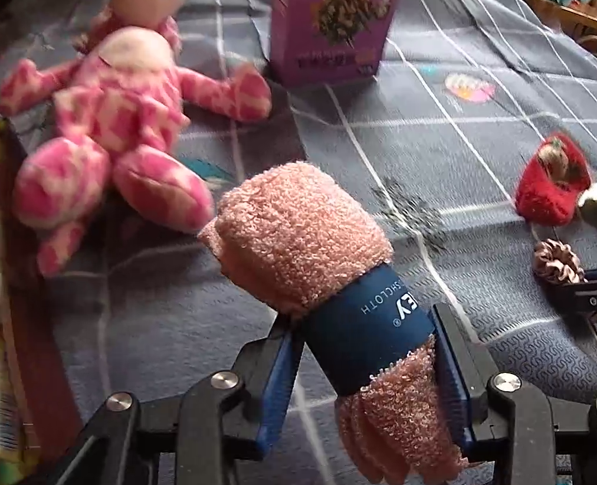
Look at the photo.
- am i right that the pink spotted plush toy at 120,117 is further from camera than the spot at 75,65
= no
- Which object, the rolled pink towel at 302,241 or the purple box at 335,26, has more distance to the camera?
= purple box
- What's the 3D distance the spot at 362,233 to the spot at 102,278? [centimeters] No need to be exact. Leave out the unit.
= 17
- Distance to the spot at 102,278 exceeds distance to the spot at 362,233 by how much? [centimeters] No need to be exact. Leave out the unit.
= 9
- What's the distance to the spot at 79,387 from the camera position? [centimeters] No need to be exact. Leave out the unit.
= 16
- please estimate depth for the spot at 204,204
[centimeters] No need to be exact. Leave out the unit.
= 20
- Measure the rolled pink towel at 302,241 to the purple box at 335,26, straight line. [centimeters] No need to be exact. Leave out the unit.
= 25
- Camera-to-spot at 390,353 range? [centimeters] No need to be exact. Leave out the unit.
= 10
